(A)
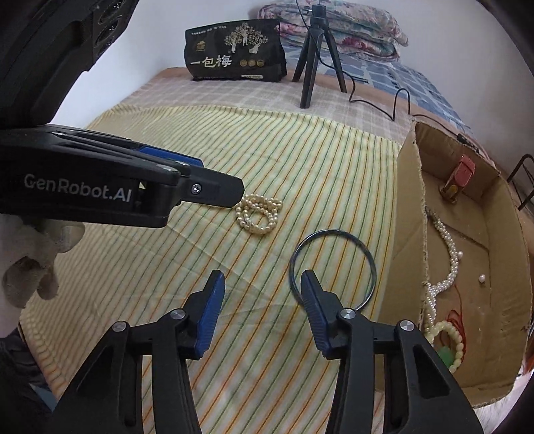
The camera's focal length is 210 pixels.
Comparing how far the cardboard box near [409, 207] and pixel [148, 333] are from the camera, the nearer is pixel [148, 333].
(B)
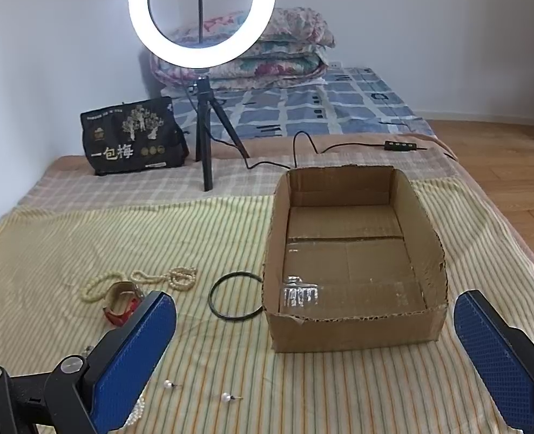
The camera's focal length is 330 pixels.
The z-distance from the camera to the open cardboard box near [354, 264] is 381 mm.
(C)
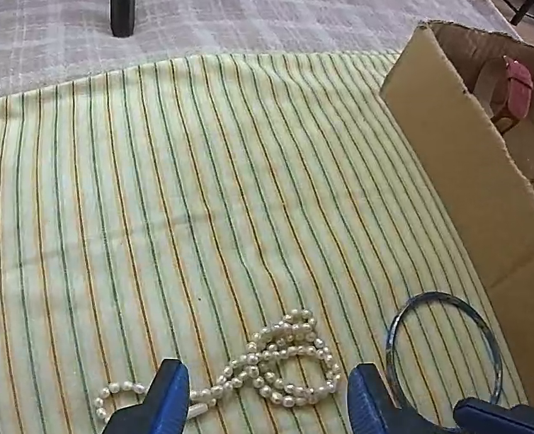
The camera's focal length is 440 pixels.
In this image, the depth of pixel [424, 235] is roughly 221 mm.
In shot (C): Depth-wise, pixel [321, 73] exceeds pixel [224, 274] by 94 mm.
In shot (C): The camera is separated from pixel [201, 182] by 203 mm.
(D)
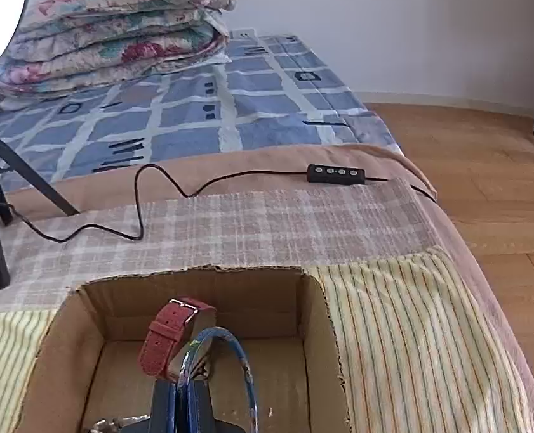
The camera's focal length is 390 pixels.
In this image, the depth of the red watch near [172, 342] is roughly 209 mm.
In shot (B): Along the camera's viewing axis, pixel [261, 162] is 640 mm out.
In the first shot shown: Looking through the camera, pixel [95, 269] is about 152 mm away.
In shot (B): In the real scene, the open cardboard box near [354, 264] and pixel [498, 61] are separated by 1860 mm, point to point.
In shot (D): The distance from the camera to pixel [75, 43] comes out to 919 mm.
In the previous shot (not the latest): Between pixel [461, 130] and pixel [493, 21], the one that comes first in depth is pixel [461, 130].
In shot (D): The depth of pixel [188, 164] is 506 mm.
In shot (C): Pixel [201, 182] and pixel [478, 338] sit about 158 mm from each other.
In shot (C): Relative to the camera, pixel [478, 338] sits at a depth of 197 mm.
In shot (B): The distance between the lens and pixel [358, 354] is 288 mm.
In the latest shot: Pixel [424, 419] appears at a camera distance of 218 mm.
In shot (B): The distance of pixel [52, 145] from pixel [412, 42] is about 1705 mm.
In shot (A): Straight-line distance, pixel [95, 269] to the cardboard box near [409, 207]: 288 mm.
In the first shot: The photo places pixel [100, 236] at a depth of 172 mm.
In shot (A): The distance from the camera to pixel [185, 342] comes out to 63 mm.
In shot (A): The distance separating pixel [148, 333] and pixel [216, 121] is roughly 277 mm.
